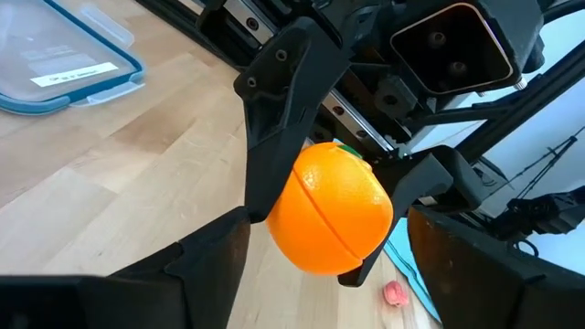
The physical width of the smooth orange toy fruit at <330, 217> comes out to 4.4 centimetres.
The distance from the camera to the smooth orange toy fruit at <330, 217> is 11.1 centimetres.
